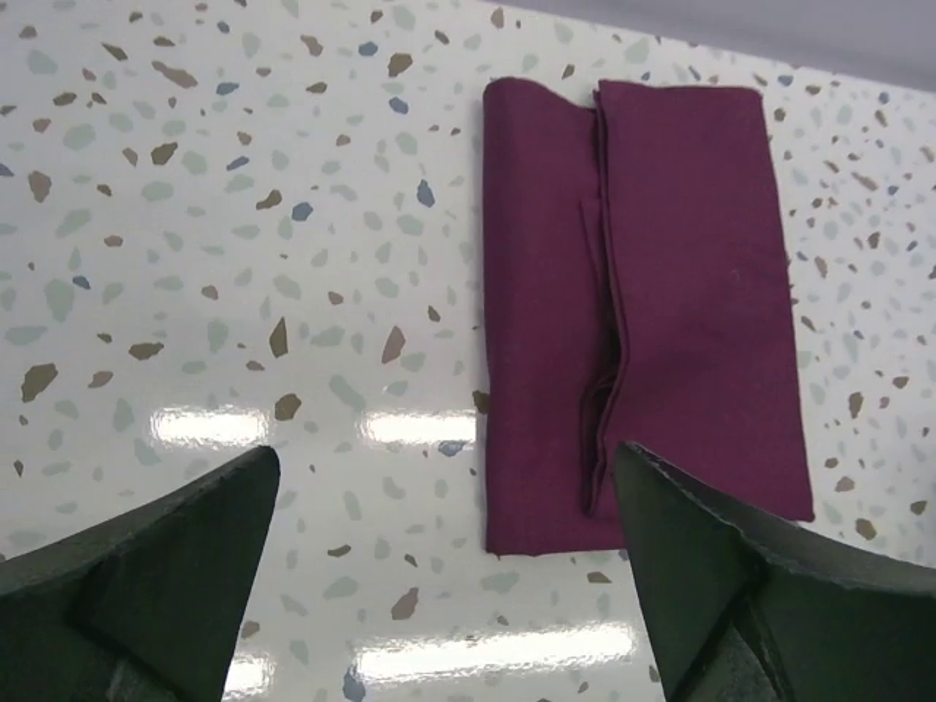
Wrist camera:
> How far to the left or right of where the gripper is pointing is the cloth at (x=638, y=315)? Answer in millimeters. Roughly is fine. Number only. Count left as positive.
-118
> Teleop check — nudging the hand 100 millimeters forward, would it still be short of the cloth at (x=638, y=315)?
yes
